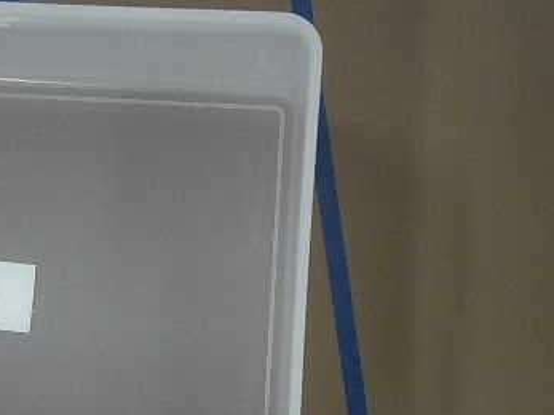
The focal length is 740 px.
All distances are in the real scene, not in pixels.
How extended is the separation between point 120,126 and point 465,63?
0.177 m

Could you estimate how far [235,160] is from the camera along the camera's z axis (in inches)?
14.93

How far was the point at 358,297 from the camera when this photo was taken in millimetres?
374

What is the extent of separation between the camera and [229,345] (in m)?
0.374

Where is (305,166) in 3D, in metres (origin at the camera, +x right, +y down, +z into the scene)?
(0.011, -0.015, 0.282)

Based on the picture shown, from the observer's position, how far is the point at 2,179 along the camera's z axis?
0.382 metres

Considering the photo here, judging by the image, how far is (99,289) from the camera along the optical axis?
1.238ft

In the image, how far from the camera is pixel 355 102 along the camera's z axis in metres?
0.380

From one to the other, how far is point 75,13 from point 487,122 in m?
0.206

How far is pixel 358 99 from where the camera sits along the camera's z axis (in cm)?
38.0

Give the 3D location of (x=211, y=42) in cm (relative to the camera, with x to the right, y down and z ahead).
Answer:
(-2.7, -6.7, 30.8)

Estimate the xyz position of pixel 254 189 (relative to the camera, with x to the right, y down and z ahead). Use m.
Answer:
(-0.011, -0.009, 0.378)

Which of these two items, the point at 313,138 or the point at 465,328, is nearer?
the point at 313,138

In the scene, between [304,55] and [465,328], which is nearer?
[304,55]

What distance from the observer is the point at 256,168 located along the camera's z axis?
1.242ft

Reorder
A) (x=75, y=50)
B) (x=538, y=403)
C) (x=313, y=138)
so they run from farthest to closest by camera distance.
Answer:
1. (x=538, y=403)
2. (x=75, y=50)
3. (x=313, y=138)

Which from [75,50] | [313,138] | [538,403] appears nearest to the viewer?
[313,138]

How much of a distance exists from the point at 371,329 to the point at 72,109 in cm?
18.9

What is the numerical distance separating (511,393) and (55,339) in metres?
0.233

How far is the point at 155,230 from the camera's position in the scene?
37.9 centimetres

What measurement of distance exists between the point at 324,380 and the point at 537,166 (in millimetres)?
152

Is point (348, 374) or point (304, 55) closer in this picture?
point (304, 55)

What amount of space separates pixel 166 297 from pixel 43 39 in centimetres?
13.8
